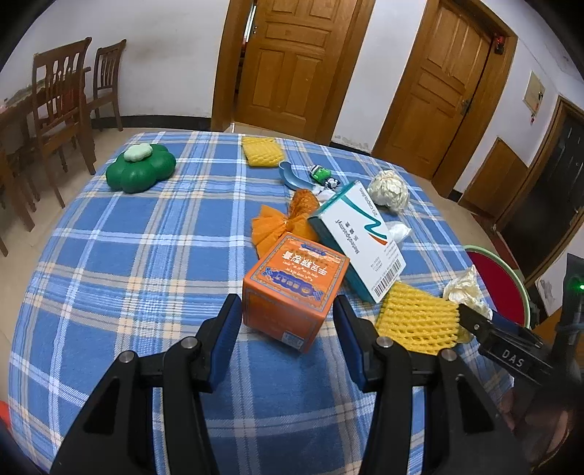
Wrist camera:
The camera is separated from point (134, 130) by 151.0 centimeters.
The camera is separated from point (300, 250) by 12.5 centimeters.
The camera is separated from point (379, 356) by 6.7 centimeters.
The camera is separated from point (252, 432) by 9.7 centimeters.
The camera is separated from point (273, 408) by 11.1 centimeters.
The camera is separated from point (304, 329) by 10.6 centimeters.
